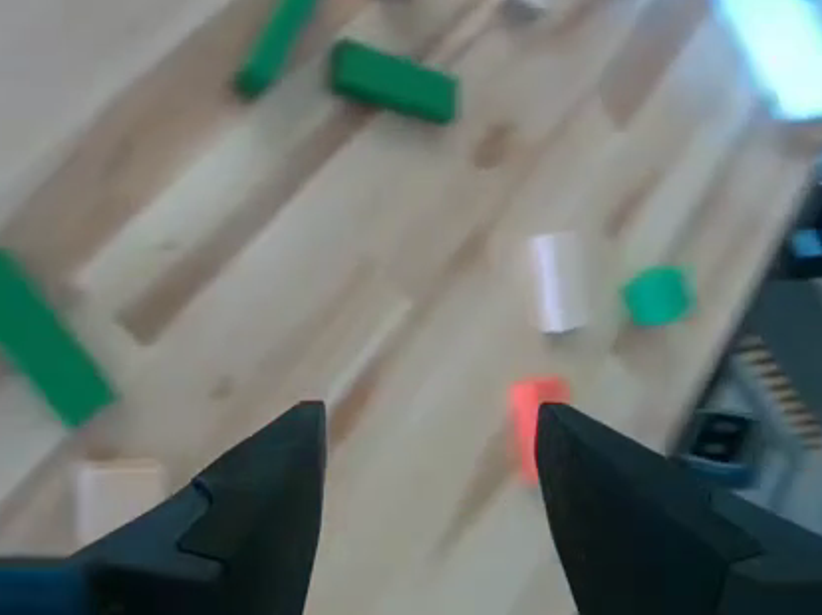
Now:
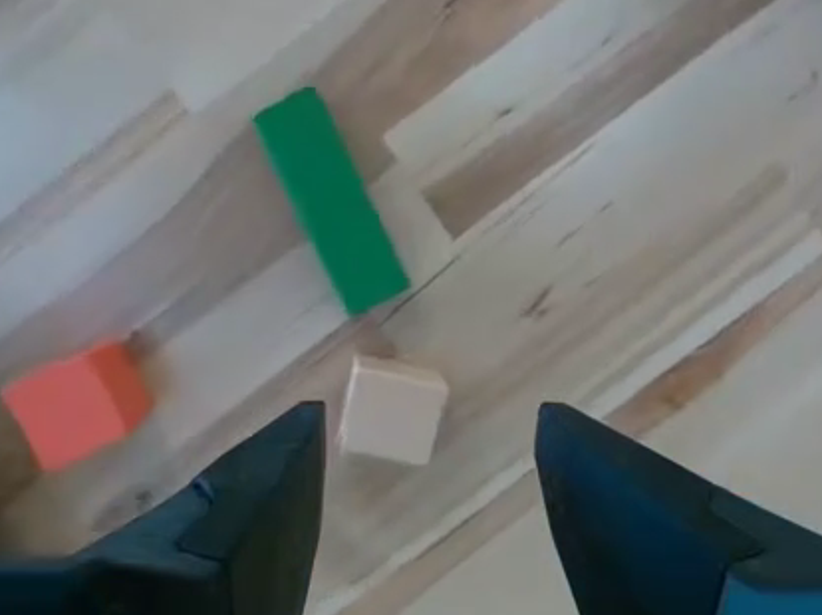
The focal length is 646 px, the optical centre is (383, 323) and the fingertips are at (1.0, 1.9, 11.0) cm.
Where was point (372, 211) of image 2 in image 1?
[71, 338]
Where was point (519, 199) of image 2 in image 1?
[191, 310]
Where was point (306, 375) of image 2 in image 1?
[36, 490]
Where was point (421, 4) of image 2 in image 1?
[85, 173]
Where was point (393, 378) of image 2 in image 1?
[118, 472]
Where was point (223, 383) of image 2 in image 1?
out of view
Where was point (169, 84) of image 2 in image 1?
out of view
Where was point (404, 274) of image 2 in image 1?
[110, 384]
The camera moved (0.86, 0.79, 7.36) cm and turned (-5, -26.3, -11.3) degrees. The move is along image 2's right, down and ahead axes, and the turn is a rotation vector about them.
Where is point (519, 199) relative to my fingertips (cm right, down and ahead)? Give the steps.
Match in image 1: (191, 310)
Lens distortion: small
With the camera's turn undone = (191, 310) rotated by (5, 26.3, 11.3) degrees = (504, 246)
Disparity in y = 246 - 199 = 47 px
Pixels from centre = 246 - 323 = -77 px
Depth = (focal length × move down - pixels from centre × move ahead) / disparity = (646 × 0.79 - (-77) × 7.36) / 47 = (510.34 - (-566.72)) / 47 = 1077.06 / 47 = 22.9 cm
Right of the camera = (x - centre x) × depth / focal length = (519 - 383) × 22.9 / 646 = 4.8 cm
Down from the camera = (y - centre y) × depth / focal length = (199 - 323) × 22.9 / 646 = -4.4 cm
Offset = (right, down, depth) - fingertips = (4.8, -4.4, 22.9) - (1.0, 1.9, 11.0) = (3.8, -6.3, 11.9) cm
Between the fingers? no
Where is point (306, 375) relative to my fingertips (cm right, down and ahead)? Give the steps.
Match in image 1: (36, 490)
Lens distortion: small, but there's too little parallax to triangulate reliably
Depth by eye ≈ 23.2 cm
Right of the camera = (x - centre x) × depth / focal length = (306 - 383) × 23.2 / 646 = -2.8 cm
Down from the camera = (y - centre y) × depth / focal length = (375 - 323) × 23.2 / 646 = 1.9 cm
Offset = (right, down, depth) - fingertips = (-2.8, 1.9, 23.2) - (1.0, 1.9, 11.0) = (-3.8, 0.0, 12.2) cm
Between the fingers? no
